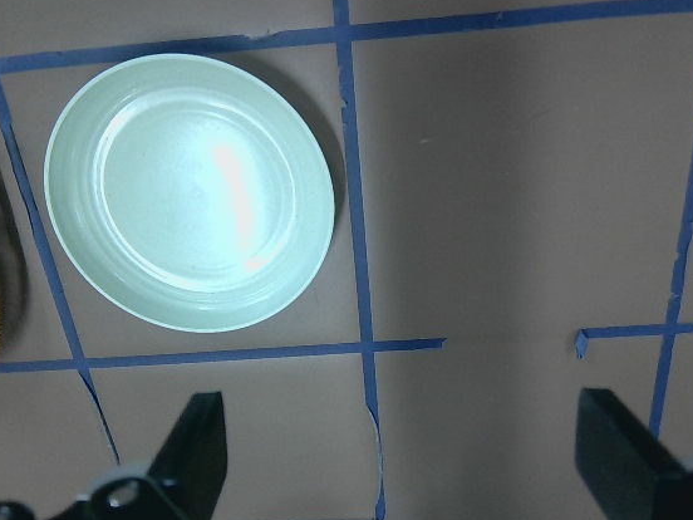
Comparing the point at (117,145) and the point at (92,337), the smaller distance from the camera belongs to the point at (117,145).
From the point at (408,452) to the point at (471,19) it is 14 inches.
Ranking the point at (471,19) and the point at (522,391) by depth, the farther comes out as the point at (522,391).
Going straight from the point at (522,391) to the point at (315,423) covers 7 inches.
Looking through the camera, the point at (330,307) is about 18 inches away.
Relative to the camera, the point at (315,423) sits at a depth of 20 inches.
